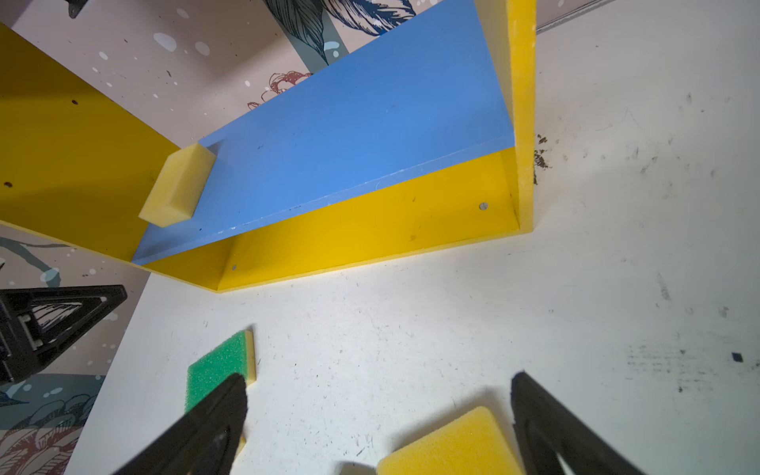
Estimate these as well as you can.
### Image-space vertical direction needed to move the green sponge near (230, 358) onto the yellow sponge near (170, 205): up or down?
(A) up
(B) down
(A)

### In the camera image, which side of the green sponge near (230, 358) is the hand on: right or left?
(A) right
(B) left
(A)

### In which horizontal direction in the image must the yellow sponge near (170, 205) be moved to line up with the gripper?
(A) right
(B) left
(A)

